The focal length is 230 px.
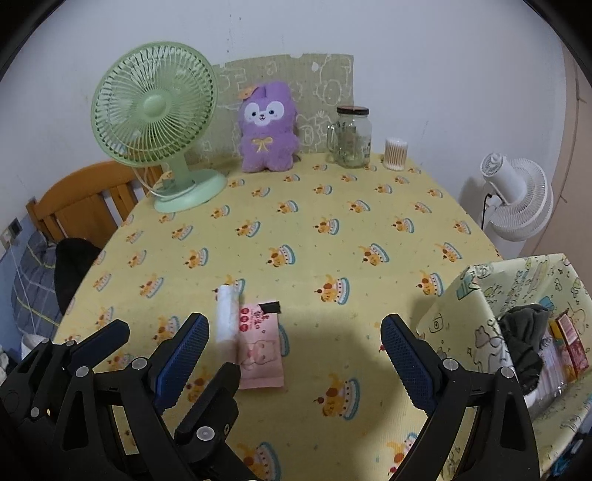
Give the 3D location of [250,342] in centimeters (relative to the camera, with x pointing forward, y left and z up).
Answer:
(19.3, 3.9, -8.0)

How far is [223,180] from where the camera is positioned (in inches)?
18.41

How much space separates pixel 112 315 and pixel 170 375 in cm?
25.4

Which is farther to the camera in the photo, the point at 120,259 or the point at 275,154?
the point at 275,154

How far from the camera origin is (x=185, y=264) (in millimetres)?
291

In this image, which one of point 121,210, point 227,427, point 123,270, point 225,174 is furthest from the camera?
point 121,210

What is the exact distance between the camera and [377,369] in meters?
0.17

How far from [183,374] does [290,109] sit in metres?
0.52

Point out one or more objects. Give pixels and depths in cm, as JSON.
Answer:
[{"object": "patterned box", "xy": [462, 326], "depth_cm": 11.6}, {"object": "roll", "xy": [227, 320], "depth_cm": 19.9}]

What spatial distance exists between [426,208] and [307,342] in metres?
0.32

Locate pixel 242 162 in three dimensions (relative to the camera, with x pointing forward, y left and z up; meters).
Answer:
(0.501, 0.122, 0.215)

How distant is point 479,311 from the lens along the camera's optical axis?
0.329ft

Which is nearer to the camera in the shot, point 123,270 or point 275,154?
point 123,270

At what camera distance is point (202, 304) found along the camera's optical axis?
0.785ft

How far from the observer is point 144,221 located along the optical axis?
392 mm

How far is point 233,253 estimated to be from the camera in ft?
0.98

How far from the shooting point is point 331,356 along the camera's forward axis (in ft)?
0.62

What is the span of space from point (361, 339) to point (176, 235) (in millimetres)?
317
